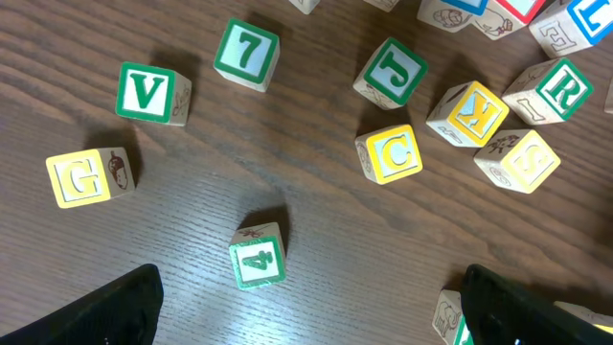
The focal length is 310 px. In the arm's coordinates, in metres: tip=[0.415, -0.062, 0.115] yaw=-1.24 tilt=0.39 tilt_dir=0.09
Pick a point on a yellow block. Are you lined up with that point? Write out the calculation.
Yellow block: pixel (75, 169)
Going straight down, the gripper lands at: (289, 206)
Gap right in the image ≈ -0.124 m
Gap up in the image ≈ 0.028 m
Image right, in the arm's axes = (cos(yaw), sin(yaw)) = (cos(-1.24), sin(-1.24)) = (0.325, -0.946)
Image up, in the arm's axes = (-sin(yaw), cos(yaw)) = (0.946, 0.325)
Move = gap right × image right + gap up × image up = -0.124 × (0.325, -0.946) + 0.028 × (0.946, 0.325) = (-0.014, 0.126) m
New position = tip + move = (0.415, -0.062) + (-0.014, 0.126) = (0.401, 0.064) m
Distance to move = √((-0.014)² + 0.126²) = 0.127 m
Lined up (within 0.02 m)? 0.127 ≥ 0.02, so no
